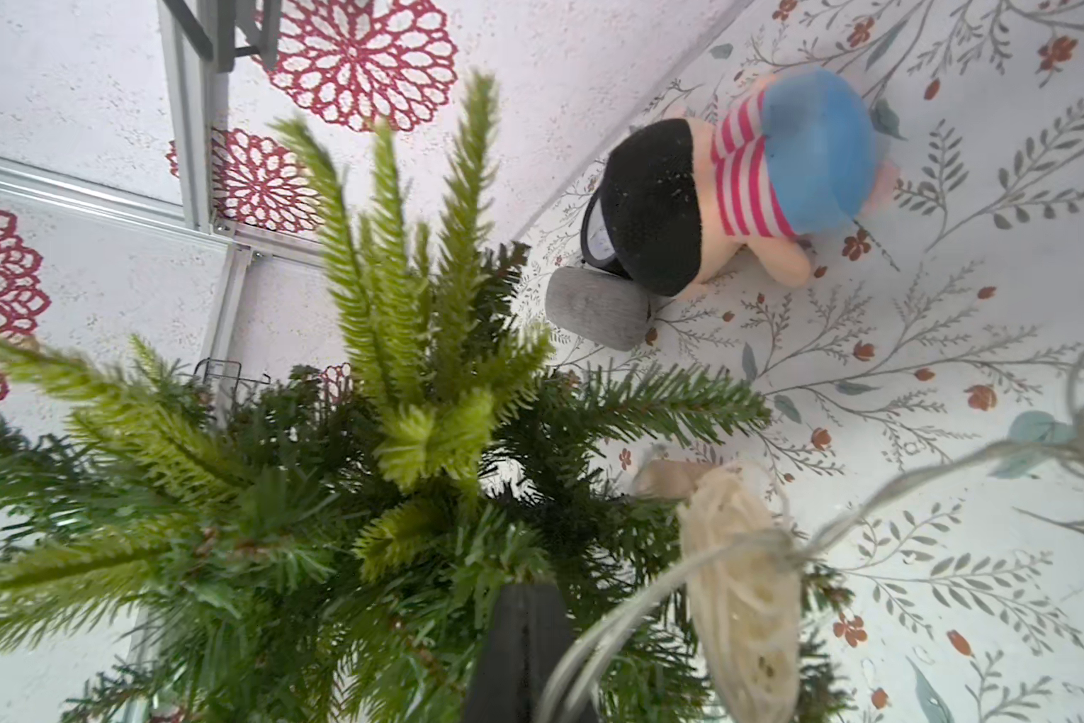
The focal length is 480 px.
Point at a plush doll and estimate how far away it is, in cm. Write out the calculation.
Pixel: (771, 178)
Opposite edges: (718, 124), (786, 284)
Apparent size = sqrt((786 - 718)^2 + (284 - 124)^2) = 174 px
Actual size: about 10.4 cm
Depth = focal length * actual size / apparent size = 480 * 10.4 / 174 = 28.7 cm
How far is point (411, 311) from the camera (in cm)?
14.3
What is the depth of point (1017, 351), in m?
0.22
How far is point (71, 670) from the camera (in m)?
0.54
